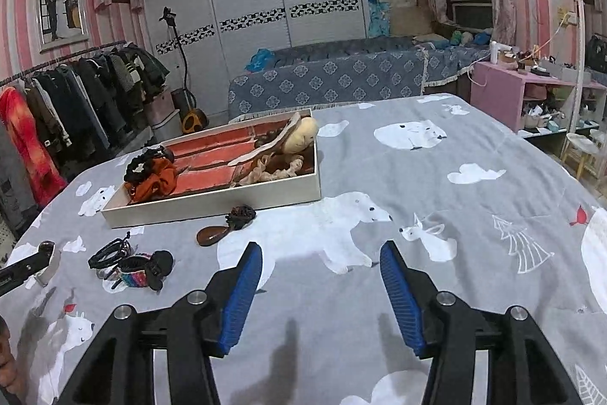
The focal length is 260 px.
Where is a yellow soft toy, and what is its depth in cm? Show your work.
Pixel: (300, 138)
Edges: (288, 154), (315, 120)
Size in the image = sqrt((315 - 288)^2 + (154 - 120)^2) = 43 px
Actual size ≈ 5.6 cm
Depth = focal length * actual size / size in the image = 260 * 5.6 / 43 = 33.9 cm
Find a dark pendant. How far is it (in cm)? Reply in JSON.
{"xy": [210, 235], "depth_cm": 26.3}
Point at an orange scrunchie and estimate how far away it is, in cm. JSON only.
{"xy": [161, 183], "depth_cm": 35.3}
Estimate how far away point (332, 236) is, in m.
0.240
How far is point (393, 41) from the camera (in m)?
2.867
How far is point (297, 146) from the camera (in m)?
0.329
